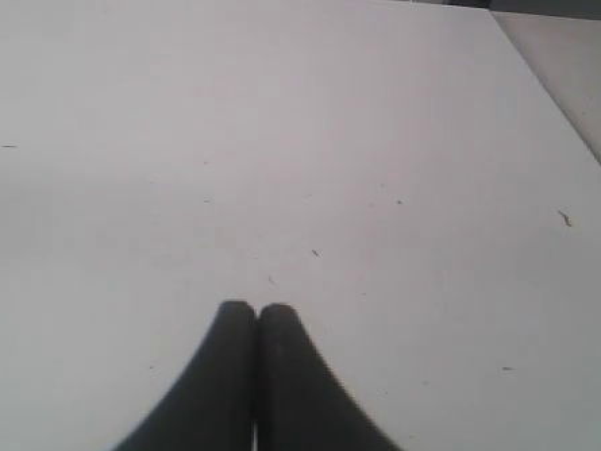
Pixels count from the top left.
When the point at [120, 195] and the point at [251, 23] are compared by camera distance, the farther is the point at [251, 23].
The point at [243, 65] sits 21.2 inches from the camera.
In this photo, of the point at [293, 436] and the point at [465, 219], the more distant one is the point at [465, 219].
